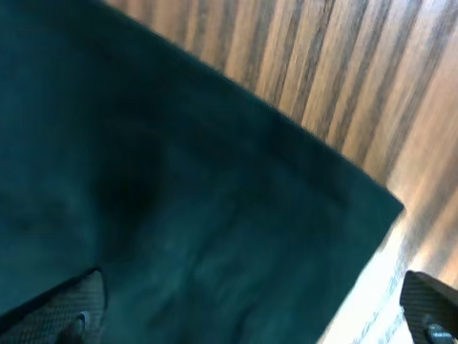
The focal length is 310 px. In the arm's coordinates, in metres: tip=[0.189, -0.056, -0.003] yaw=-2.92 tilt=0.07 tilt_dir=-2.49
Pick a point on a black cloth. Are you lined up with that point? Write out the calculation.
Black cloth: pixel (136, 173)
Spot straight below the gripper: (257, 257)
Gap right in the picture: about -0.037 m
Gap up in the picture: about 0.030 m
Picture right, in the arm's axes = (cos(yaw), sin(yaw)) = (cos(-2.92), sin(-2.92)) = (-0.976, -0.220)
Picture up, in the arm's axes = (-sin(yaw), cos(yaw)) = (0.220, -0.976)
Move = gap right * picture right + gap up * picture up = -0.037 * (-0.976, -0.220) + 0.030 * (0.220, -0.976) = (0.043, -0.021) m
New position = tip + move = (0.189, -0.056) + (0.043, -0.021) = (0.232, -0.077) m
Distance to move = sqrt(0.043^2 + (-0.021)^2) = 0.048 m
Lined up (within 0.02 m)? 0.048 >= 0.02, so no
